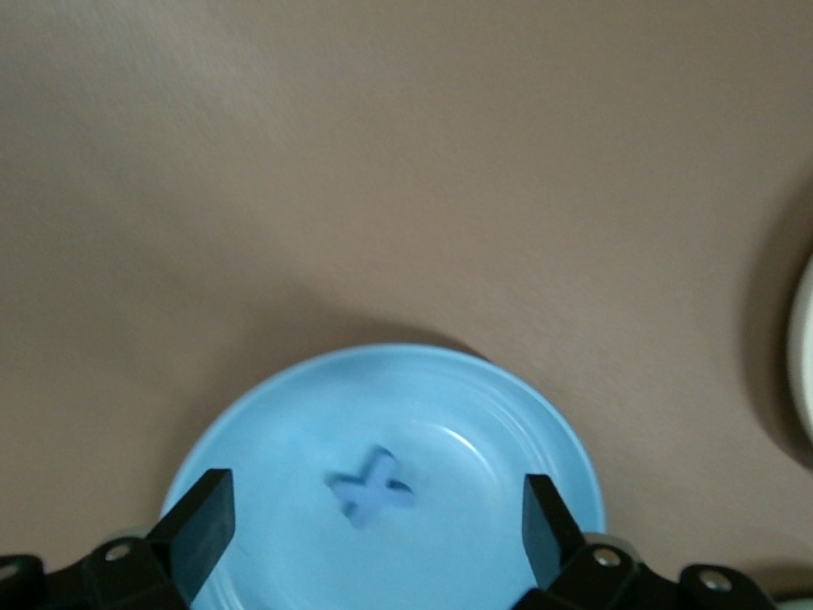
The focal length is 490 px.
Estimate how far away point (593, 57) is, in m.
0.224
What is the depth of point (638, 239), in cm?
23.8
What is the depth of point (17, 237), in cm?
20.0
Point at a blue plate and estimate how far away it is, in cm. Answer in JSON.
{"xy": [470, 421], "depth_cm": 22.9}
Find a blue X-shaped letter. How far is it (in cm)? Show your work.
Pixel: (371, 483)
Opposite edges: (340, 506), (395, 475)
Apparent size = √((395 - 340)² + (506 - 475)²) = 63 px
Real size ≈ 2.9 cm
Distance from the camera = focal length · real size / apparent size = 490 · 2.9 / 63 = 22.6 cm
